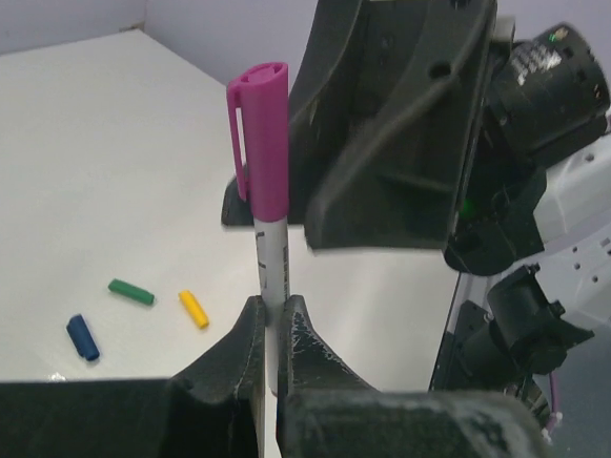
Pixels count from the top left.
Check which of point x=306, y=76 and the pen at x=270, y=258 is farther from the camera. Tell me briefly.

Point x=306, y=76, I'd say.

Can you estimate how far point x=158, y=292 is from the pen at x=270, y=258? Tell me briefly.

Looks like 314mm.

Estimate the distance between the camera and point x=158, y=292. Answer in a sentence.

It's roughly 403mm from the lens.

Estimate the true distance between point x=414, y=234 and point x=223, y=234. Answer in a sentence.

My estimate is 365mm.

